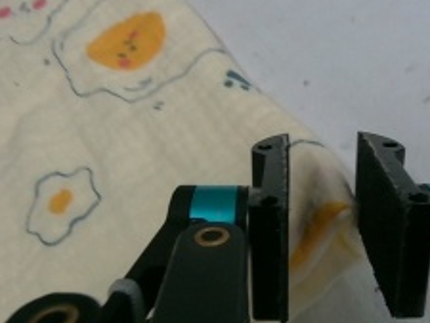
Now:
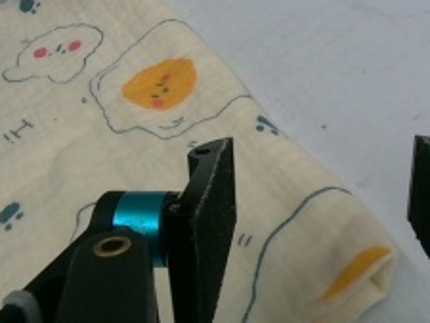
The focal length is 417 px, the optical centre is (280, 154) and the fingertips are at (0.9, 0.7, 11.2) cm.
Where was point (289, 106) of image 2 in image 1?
[268, 60]
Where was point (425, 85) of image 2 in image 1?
[421, 32]
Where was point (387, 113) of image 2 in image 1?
[376, 66]
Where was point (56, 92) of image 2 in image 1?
[18, 54]
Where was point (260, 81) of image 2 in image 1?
[238, 34]
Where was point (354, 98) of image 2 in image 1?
[340, 49]
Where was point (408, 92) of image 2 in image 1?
[401, 41]
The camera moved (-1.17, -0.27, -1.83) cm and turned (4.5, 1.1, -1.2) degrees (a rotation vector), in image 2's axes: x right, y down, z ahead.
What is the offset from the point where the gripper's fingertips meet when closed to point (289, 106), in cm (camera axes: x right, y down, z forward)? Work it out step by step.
Same point in image 1: (268, 60)
Lens distortion: small
With the camera's turn undone = (268, 60) rotated by (-4.5, -1.1, 1.2) degrees = (262, 94)
Disparity in x = 262 - 289 = -27 px
Pixels from centre = 262 - 280 = -18 px
Depth = (focal length * move right - pixels from centre * move ahead) / disparity = (417 * (-1.17) - (-18) * (-1.83)) / (-27) = (-487.89 - 32.94) / (-27) = -520.83 / (-27) = 19.3 cm
Right of the camera = (x - centre x) * depth / focal length = (289 - 280) * 19.3 / 417 = 0.4 cm
Down from the camera = (y - centre y) * depth / focal length = (106 - 154) * 19.3 / 417 = -2.2 cm
Offset = (right, down, depth) - fingertips = (0.4, -2.2, 19.3) - (0.9, 0.7, 11.2) = (-0.5, -2.9, 8.1) cm
Is that point where the fingertips would close? no
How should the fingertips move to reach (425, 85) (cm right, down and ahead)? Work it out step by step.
Same point in image 1: (421, 32)
Lens distortion: small
With the camera's turn undone = (421, 32) rotated by (-4.5, -1.1, 1.2) degrees = (412, 70)
Disparity in y = 70 - 85 = -15 px
Pixels from centre = 70 - 154 = -84 px
Depth = (focal length * move down - pixels from centre * move ahead) / disparity = (417 * (-0.27) - (-84) * (-1.83)) / (-15) = (-112.59 - 153.72) / (-15) = -266.31 / (-15) = 17.8 cm
Right of the camera = (x - centre x) * depth / focal length = (425 - 280) * 17.8 / 417 = 6.2 cm
Down from the camera = (y - centre y) * depth / focal length = (85 - 154) * 17.8 / 417 = -2.9 cm
Offset = (right, down, depth) - fingertips = (6.2, -2.9, 17.8) - (0.9, 0.7, 11.2) = (5.3, -3.6, 6.6) cm
Is that point where the fingertips would close? no
